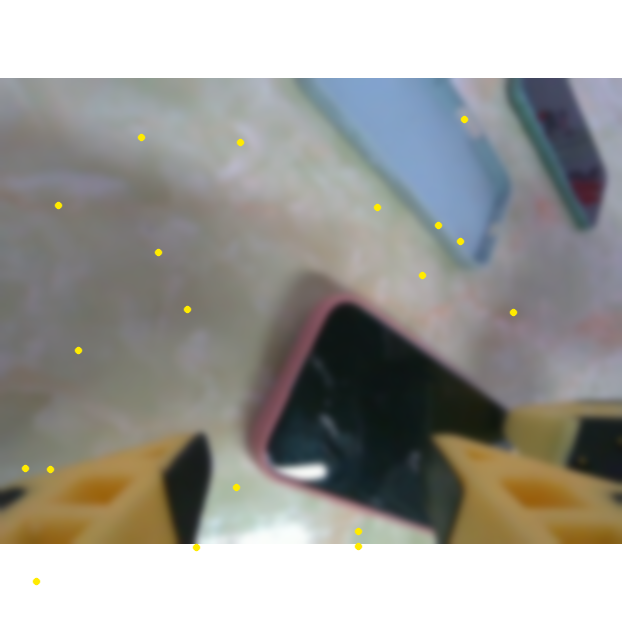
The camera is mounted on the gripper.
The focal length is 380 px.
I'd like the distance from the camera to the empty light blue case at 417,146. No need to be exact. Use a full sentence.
Seen from the camera, the empty light blue case at 417,146 lies at a depth of 199 millimetres.
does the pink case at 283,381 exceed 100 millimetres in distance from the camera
Yes.
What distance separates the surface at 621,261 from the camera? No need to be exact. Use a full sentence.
The estimated depth of the surface at 621,261 from the camera is 369 millimetres.
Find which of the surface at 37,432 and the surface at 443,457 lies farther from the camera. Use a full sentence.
Of the surface at 37,432 and the surface at 443,457, the one farther from the camera is the surface at 37,432.
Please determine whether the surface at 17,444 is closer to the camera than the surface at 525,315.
Yes.
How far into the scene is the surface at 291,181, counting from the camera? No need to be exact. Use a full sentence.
From where the picture was taken, the surface at 291,181 is about 156 millimetres away.
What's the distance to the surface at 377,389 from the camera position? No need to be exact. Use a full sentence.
From where the picture was taken, the surface at 377,389 is about 160 millimetres away.
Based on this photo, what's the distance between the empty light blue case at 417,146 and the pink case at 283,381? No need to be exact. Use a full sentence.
The Euclidean distance from the empty light blue case at 417,146 to the pink case at 283,381 measures 144 millimetres.
